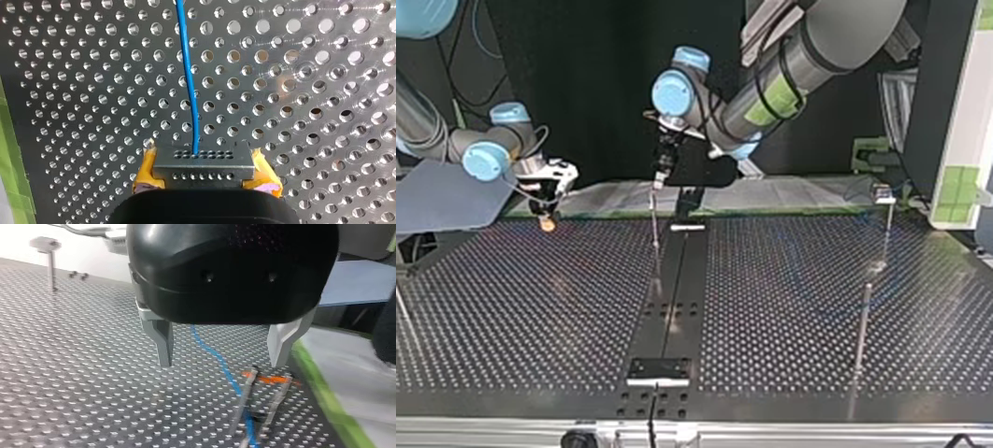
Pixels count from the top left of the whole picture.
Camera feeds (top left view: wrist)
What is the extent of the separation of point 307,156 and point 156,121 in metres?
0.13

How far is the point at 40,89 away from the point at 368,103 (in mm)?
282

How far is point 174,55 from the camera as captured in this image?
22.1cm

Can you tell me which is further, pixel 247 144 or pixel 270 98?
pixel 270 98

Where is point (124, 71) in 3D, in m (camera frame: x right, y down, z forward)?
(-0.063, -0.041, 0.239)

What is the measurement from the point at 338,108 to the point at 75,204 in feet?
0.95

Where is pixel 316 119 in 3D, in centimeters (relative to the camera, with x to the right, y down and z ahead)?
(8.6, -0.1, 20.6)

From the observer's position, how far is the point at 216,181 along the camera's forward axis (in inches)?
4.49

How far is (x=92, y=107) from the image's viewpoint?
10.43 inches

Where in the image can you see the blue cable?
(187, 70)

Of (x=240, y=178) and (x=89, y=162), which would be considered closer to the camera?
(x=240, y=178)

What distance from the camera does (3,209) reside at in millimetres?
376

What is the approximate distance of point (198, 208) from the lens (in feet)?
0.26

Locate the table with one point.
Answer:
(328, 93)

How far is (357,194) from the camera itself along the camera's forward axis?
218 millimetres

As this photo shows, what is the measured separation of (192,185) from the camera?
0.12 m

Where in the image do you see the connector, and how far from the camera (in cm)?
[203, 162], 11.4 cm

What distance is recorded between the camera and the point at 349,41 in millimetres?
181

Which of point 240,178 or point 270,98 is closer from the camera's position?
point 240,178

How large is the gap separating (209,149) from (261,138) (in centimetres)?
11.1
